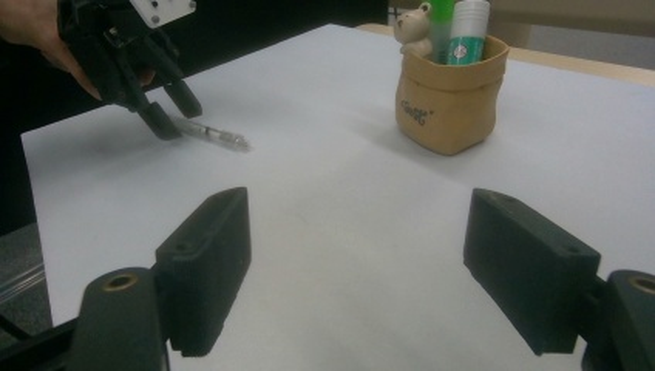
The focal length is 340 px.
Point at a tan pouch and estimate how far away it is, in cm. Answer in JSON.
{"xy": [447, 95], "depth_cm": 24.5}
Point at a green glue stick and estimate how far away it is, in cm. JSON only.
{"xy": [467, 33], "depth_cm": 25.0}
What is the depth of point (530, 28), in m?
1.406
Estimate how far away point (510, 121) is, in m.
0.306
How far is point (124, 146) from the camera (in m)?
0.357
